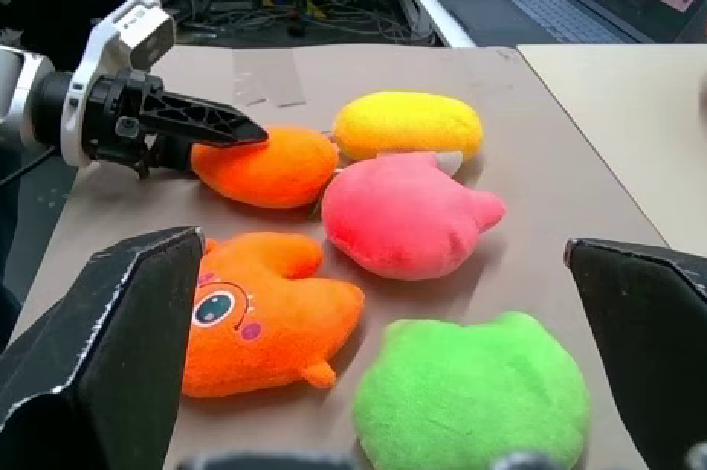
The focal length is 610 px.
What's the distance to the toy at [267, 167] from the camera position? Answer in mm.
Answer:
369 millimetres.
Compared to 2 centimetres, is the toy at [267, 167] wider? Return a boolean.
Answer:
True
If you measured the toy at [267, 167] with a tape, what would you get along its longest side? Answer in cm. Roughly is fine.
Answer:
9 centimetres.
